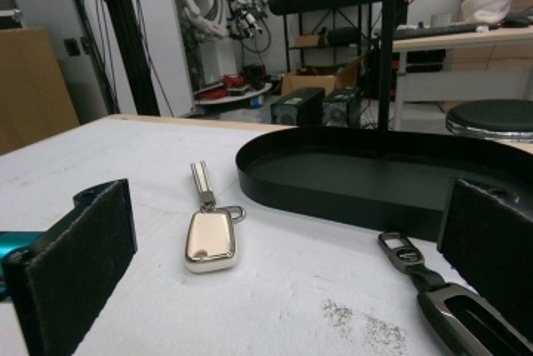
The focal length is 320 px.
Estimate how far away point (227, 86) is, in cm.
311.8
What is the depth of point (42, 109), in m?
1.776
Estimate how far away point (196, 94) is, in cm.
301.7
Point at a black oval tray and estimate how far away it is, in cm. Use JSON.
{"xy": [366, 178], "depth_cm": 34.5}
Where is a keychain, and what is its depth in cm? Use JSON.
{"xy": [210, 241], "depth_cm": 26.0}
